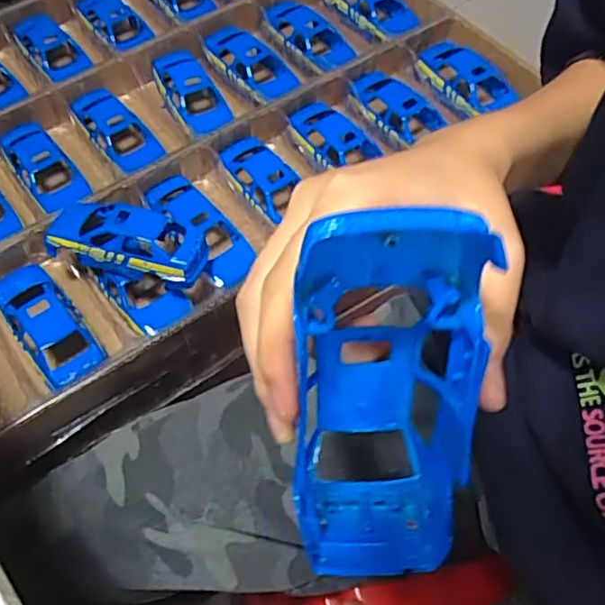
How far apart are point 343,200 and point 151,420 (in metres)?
0.327

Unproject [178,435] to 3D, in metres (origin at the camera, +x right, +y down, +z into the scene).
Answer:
(-0.088, 0.093, 0.432)

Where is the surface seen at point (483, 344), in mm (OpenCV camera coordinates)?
(49, 11, 178)

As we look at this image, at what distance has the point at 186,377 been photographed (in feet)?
1.776

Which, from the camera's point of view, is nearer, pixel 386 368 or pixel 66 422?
pixel 386 368

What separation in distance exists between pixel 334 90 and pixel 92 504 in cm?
44.6

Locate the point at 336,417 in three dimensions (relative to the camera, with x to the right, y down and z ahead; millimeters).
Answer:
(11, 42, 229)

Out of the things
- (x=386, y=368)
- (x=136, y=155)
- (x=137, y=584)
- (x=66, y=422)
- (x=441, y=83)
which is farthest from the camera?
(x=441, y=83)

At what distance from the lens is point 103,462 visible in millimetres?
433

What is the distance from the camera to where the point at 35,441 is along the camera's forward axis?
44.9cm

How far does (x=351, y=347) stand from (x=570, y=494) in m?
0.223

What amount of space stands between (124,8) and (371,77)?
29.2 centimetres

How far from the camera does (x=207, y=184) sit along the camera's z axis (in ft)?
1.935

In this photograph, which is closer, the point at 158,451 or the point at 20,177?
the point at 158,451

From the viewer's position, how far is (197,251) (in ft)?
1.559

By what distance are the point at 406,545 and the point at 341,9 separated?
64.6cm

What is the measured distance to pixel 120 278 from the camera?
19.26 inches

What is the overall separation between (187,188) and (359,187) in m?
0.389

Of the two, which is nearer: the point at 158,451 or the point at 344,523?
the point at 344,523

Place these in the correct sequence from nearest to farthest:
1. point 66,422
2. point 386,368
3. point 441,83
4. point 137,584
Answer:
point 386,368 < point 137,584 < point 66,422 < point 441,83

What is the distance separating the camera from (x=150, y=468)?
0.420 meters

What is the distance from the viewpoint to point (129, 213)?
0.478 m

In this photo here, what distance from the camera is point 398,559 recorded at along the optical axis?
0.223 meters
